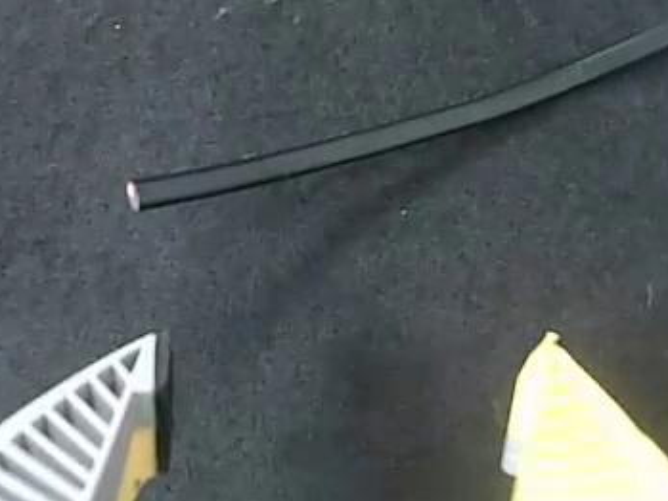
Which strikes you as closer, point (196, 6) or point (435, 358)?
point (435, 358)

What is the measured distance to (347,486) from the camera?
0.160 meters

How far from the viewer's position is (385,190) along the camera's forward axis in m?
0.174

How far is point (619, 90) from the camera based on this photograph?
17.7 centimetres

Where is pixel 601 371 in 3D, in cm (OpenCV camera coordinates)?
(4.7, 2.1, 16.4)

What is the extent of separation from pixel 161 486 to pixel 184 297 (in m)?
0.036

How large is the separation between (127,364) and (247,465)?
52mm

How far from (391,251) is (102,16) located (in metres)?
0.082

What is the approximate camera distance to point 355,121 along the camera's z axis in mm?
177

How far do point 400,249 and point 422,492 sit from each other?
0.044 m

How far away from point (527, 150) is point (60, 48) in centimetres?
10.0

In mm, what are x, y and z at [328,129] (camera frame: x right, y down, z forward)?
(-1, -25, 177)

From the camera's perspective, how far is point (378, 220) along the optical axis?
6.77 inches

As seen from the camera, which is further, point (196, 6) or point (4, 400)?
point (196, 6)

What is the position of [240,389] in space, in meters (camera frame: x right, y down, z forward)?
(-0.018, 0.026, 0.165)

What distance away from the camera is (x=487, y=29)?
182 mm

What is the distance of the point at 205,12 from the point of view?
0.185 meters

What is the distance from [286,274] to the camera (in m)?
0.170

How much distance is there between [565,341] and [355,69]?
0.218 feet

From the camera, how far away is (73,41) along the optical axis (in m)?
0.185
